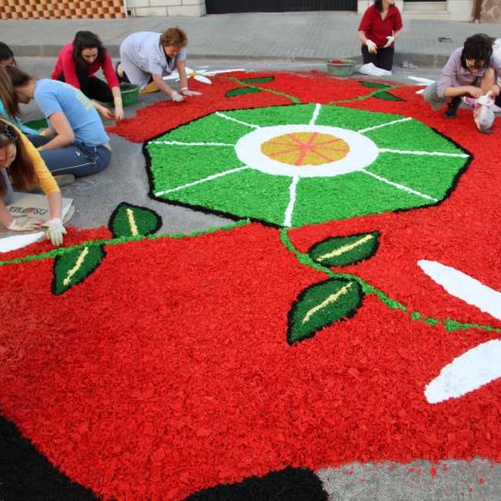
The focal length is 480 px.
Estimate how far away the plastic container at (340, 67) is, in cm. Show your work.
Edge pixels: (326, 67), (355, 67)
True span ~ 36.9 cm
Apparent span = 355 - 326 = 29 px
Distance from the camera = focal length * true span / apparent span = 480 * 36.9 / 29 = 610.8 cm
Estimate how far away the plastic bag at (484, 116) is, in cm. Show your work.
Edge pixels: (484, 95), (484, 133)
True span ~ 33.4 cm
Apparent span = 133 - 95 = 38 px
Distance from the camera = focal length * true span / apparent span = 480 * 33.4 / 38 = 421.9 cm
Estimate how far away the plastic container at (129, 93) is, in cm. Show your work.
Edge pixels: (128, 83), (128, 106)
True span ~ 24.5 cm
Apparent span = 106 - 83 = 23 px
Distance from the camera = focal length * true span / apparent span = 480 * 24.5 / 23 = 511.3 cm
